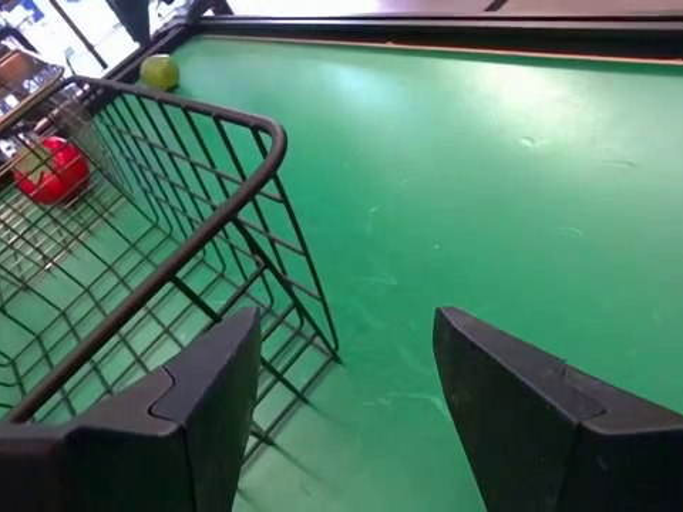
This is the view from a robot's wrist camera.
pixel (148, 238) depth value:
15.0 inches.
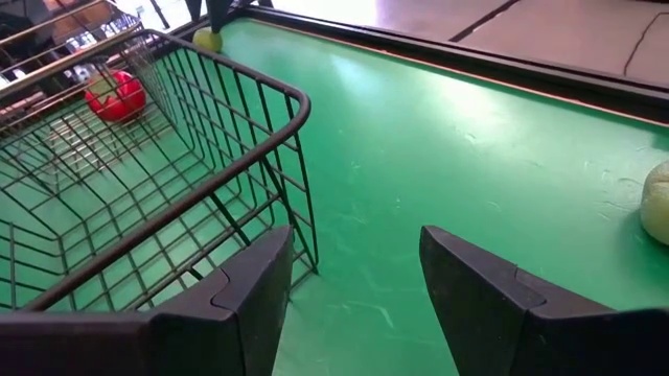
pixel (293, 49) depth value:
20.7 inches.
